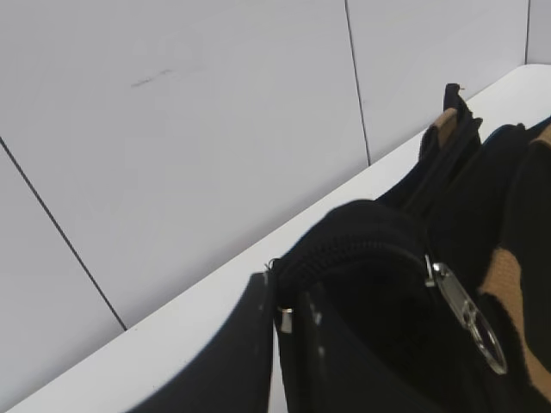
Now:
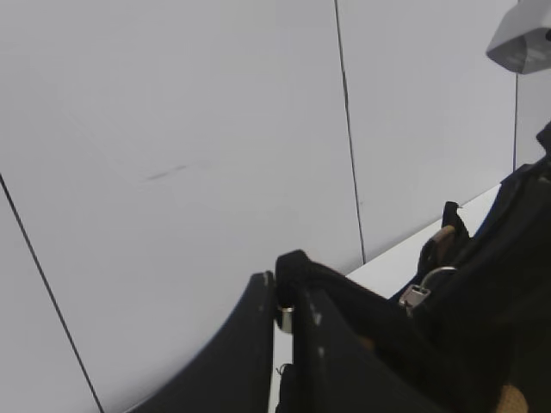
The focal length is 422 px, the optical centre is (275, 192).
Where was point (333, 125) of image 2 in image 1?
[330, 13]
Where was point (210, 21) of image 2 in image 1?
out of view
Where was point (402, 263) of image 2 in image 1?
[408, 161]
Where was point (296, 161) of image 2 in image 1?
[291, 57]
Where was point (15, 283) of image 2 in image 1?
[8, 204]
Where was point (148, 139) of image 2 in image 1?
[124, 40]
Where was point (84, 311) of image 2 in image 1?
[87, 228]
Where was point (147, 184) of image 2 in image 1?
[131, 92]
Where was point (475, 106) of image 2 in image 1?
out of view
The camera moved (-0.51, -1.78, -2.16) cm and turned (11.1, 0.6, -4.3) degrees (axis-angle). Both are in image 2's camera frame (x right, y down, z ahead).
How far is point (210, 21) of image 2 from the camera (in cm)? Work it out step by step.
Same point in image 1: out of view, so can't triangulate
Depth by eye: about 43.3 cm
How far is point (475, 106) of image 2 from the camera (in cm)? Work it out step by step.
Same point in image 1: out of view, so can't triangulate
Depth by eye: about 72.9 cm
